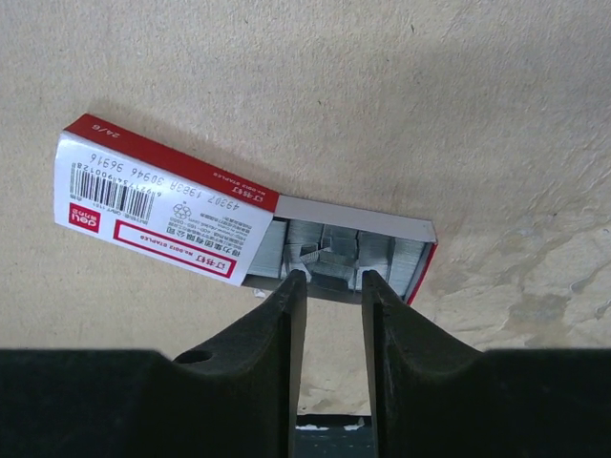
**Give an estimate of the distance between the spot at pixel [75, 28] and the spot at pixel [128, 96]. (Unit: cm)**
2.2 centimetres

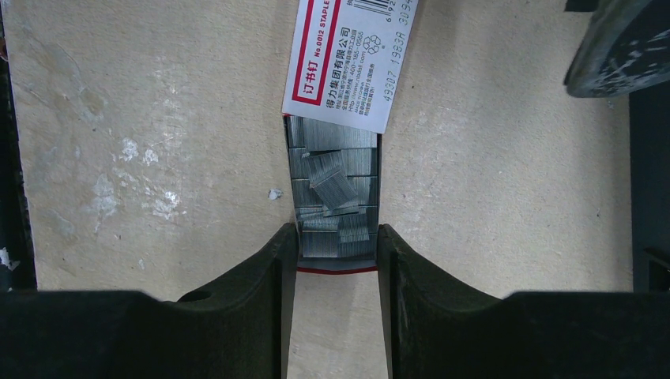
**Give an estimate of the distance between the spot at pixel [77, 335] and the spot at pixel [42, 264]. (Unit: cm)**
15.4 centimetres

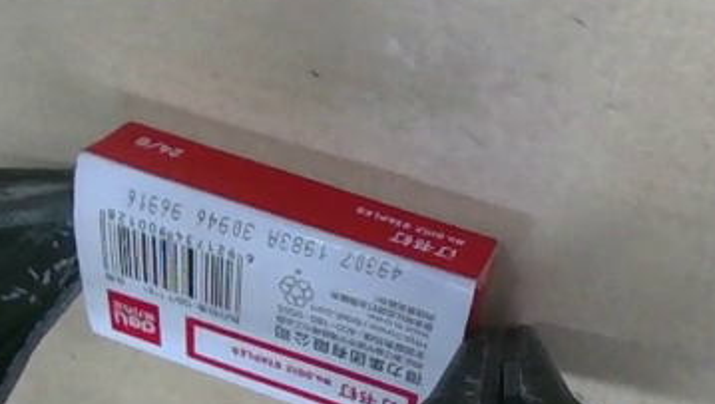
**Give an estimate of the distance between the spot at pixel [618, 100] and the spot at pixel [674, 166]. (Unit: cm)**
1.3 centimetres

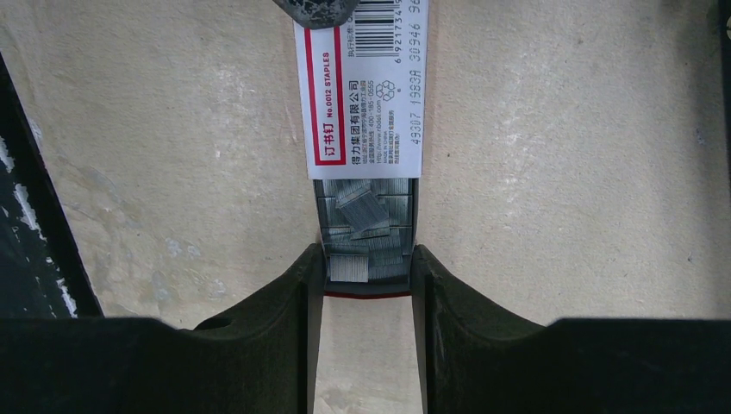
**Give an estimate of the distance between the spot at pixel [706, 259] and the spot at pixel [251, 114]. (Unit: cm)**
19.4 centimetres

